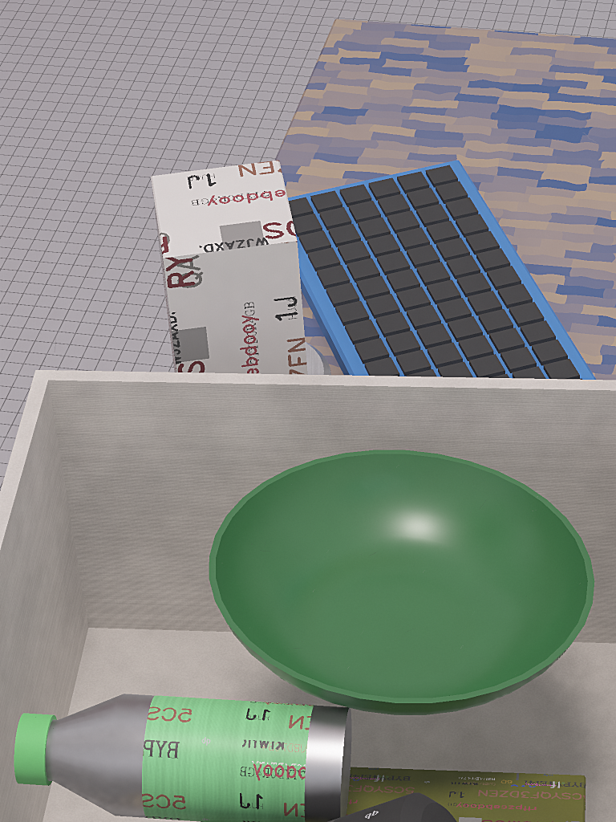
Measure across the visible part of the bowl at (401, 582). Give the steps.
True size ≈ 16.8 cm
Edges: (210, 582), (593, 582)
Size in pixels = 593 - 210 = 383 px
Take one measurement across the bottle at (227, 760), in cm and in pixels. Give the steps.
True size ≈ 14.2 cm
Edges: (14, 748), (350, 768)
Size in pixels = sqrt((350 - 14)^2 + (768 - 748)^2) = 337 px
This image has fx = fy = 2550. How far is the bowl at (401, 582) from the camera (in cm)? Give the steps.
Depth = focal length * true size / size in pixels = 2550 * 16.8 / 383 = 111.9 cm
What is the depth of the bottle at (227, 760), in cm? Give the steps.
Depth = focal length * true size / size in pixels = 2550 * 14.2 / 337 = 107.4 cm
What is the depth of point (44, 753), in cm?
107.3
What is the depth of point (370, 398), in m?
1.209
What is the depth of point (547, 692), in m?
1.274
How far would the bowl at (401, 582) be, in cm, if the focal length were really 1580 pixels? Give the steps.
Depth = focal length * true size / size in pixels = 1580 * 16.8 / 383 = 69.3 cm
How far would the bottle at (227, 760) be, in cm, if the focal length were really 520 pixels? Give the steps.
Depth = focal length * true size / size in pixels = 520 * 14.2 / 337 = 21.9 cm
